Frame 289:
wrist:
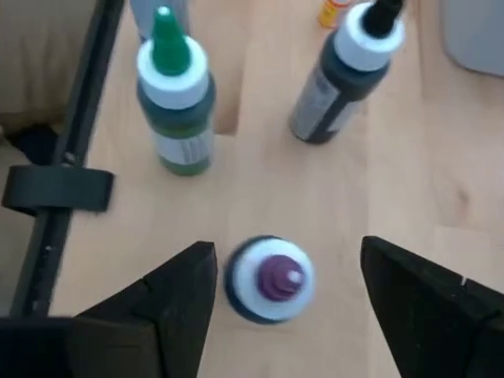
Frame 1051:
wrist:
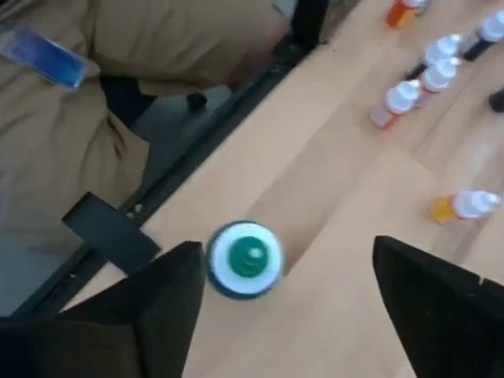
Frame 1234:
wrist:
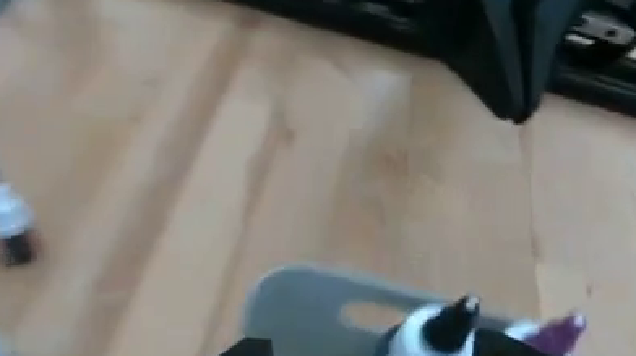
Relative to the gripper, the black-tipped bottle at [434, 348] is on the right.
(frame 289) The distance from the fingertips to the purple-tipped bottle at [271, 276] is 1.1 cm.
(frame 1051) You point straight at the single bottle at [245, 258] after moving 1.6 cm to the left and 1.4 cm down.
